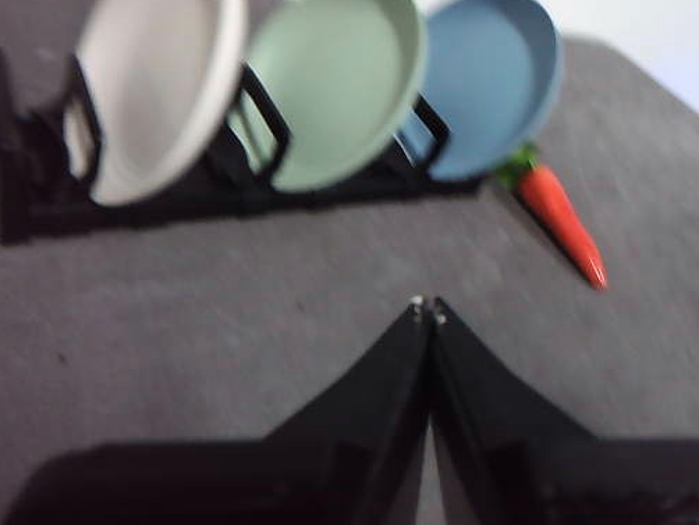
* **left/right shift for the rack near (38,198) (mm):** 256 left
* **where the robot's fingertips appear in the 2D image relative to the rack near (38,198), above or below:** below
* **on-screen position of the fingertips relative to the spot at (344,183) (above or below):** below
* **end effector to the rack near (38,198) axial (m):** 0.275
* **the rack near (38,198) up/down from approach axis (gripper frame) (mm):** 79 down
